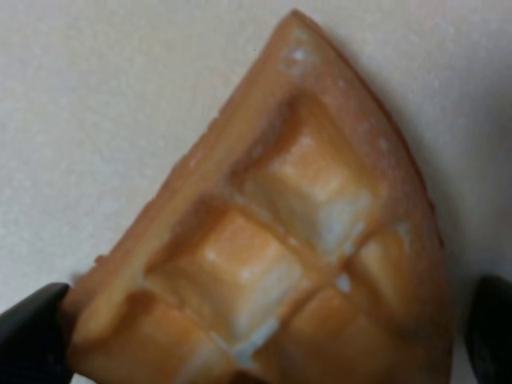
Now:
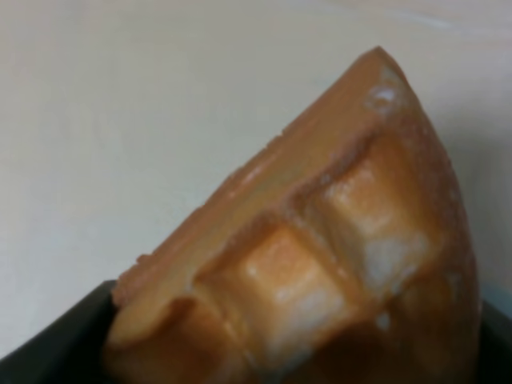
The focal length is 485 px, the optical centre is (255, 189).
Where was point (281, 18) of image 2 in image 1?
out of view
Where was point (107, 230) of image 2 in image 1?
out of view
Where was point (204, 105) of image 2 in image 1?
out of view
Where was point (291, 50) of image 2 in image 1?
out of view
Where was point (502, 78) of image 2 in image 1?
out of view
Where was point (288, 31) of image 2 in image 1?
out of view
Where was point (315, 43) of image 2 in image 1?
out of view
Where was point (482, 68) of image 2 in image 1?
out of view
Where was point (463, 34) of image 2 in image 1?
out of view
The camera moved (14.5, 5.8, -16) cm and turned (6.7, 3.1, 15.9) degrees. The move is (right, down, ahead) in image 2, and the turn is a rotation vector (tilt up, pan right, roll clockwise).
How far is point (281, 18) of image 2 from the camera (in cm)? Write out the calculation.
Match in image 1: out of view, so can't triangulate
Depth ≈ 28.1 cm
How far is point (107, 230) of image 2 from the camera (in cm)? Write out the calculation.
Match in image 1: out of view, so can't triangulate
Depth ≈ 29.6 cm
